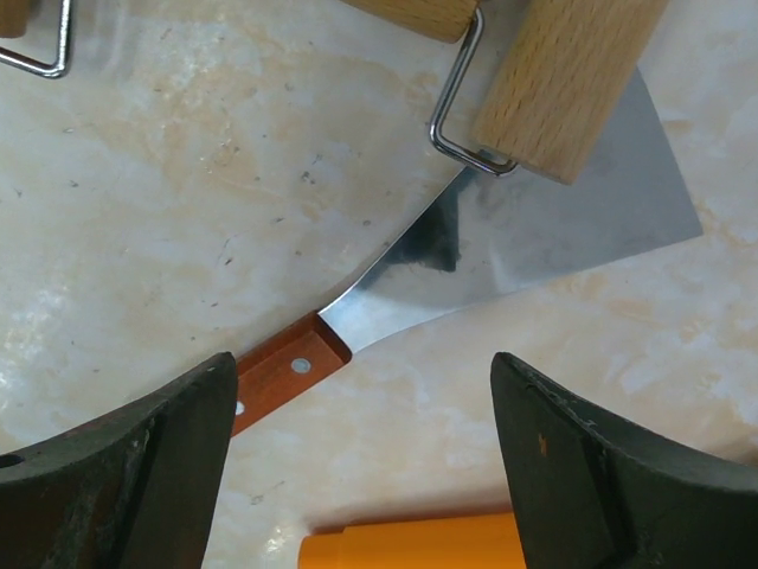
In the photo, is the red-brown wooden handle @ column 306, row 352 further right or further left than the double-ended wooden roller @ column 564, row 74?
=> left
is the double-ended wooden roller down or up from the red-brown wooden handle in the photo? one word answer
=> up
Depth check: is the double-ended wooden roller closer to or farther from the camera than the red-brown wooden handle is? Answer closer or farther.
=> closer
